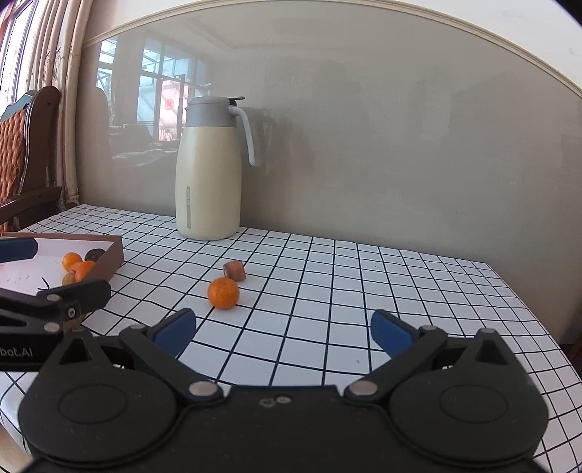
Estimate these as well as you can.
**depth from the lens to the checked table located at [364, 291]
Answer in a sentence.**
In this image, the depth of the checked table located at [364, 291] is roughly 39 cm.

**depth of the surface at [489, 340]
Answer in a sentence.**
In this image, the depth of the surface at [489, 340] is roughly 7 cm.

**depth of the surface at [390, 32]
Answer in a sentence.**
In this image, the depth of the surface at [390, 32] is roughly 41 cm.

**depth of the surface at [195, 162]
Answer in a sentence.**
In this image, the depth of the surface at [195, 162] is roughly 45 cm.

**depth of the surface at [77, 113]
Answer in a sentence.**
In this image, the depth of the surface at [77, 113] is roughly 61 cm.

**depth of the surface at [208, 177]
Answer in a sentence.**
In this image, the depth of the surface at [208, 177] is roughly 46 cm.

